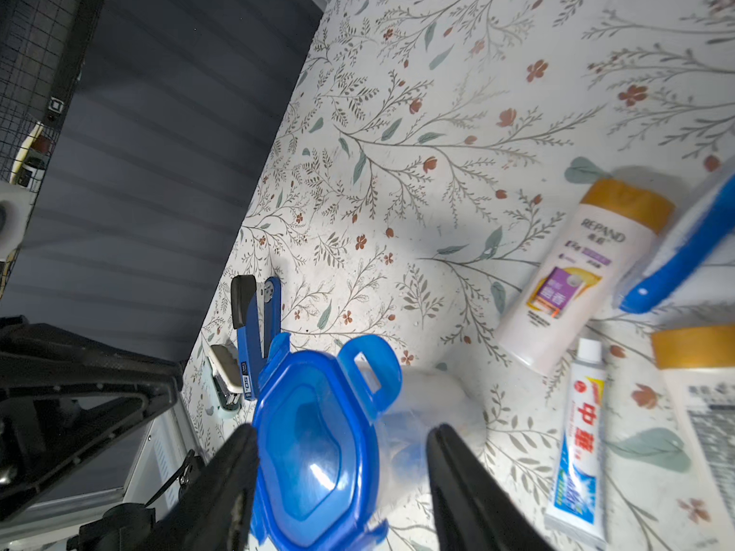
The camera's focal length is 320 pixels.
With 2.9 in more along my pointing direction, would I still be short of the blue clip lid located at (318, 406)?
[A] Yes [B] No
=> B
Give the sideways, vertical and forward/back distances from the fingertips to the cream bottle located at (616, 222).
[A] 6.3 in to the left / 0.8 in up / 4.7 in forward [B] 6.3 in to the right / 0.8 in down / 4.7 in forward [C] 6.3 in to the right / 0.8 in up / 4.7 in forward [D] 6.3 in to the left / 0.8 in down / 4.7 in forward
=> C
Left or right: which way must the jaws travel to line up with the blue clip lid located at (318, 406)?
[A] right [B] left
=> B
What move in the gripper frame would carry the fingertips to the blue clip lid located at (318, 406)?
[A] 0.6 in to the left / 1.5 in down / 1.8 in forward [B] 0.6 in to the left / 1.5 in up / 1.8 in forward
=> A
